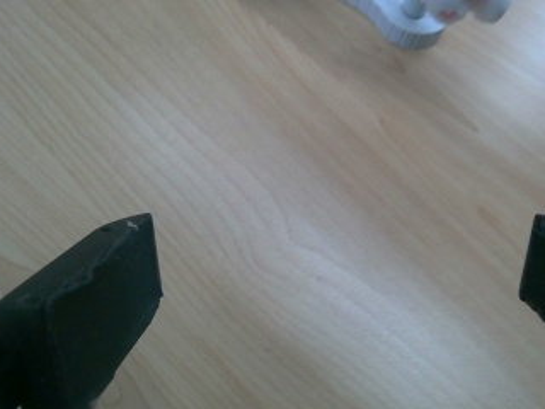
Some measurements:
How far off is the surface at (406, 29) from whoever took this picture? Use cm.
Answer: About 27.9cm.
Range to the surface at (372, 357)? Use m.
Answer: It's 0.199m away.
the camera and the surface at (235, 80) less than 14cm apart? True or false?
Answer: False
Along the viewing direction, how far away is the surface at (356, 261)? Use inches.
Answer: I'd say 8.6in.
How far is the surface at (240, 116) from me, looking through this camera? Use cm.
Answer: That's 25.4cm.
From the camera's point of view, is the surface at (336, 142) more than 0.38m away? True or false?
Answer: False
